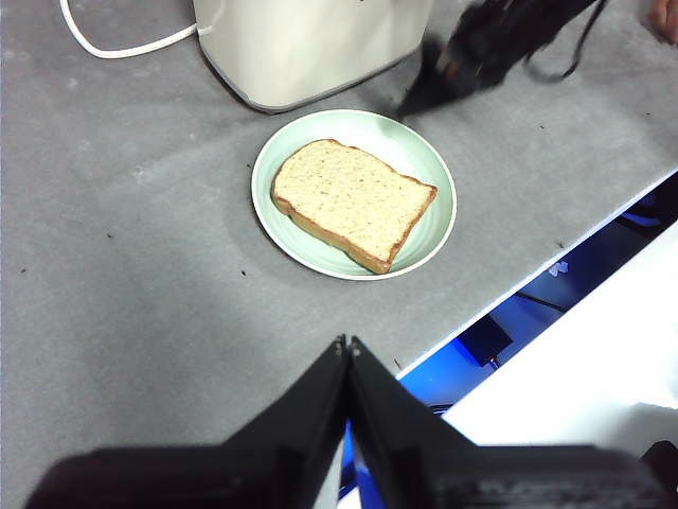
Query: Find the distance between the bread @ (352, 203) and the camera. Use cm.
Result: 46.1 cm
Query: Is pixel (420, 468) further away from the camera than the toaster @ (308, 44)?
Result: no
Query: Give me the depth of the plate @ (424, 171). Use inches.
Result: 19.8 in
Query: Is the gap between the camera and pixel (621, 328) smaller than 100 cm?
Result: yes
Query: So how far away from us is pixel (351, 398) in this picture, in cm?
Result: 11.0 cm
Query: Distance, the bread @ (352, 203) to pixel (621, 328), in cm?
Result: 28.1 cm
